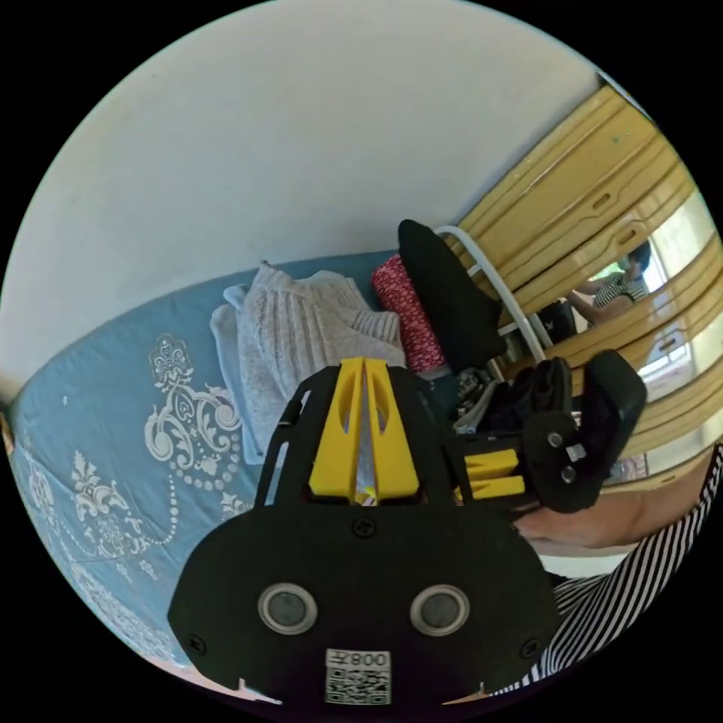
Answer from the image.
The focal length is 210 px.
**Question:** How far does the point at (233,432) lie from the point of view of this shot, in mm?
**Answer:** 374 mm

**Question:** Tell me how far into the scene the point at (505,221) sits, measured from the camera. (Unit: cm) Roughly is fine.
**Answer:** 51 cm

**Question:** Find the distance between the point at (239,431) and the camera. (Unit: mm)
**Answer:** 379 mm

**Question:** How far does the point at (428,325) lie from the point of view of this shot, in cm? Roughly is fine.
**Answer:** 52 cm

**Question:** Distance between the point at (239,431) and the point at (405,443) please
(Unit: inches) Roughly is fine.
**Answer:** 17 in

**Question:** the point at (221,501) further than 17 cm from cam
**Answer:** Yes

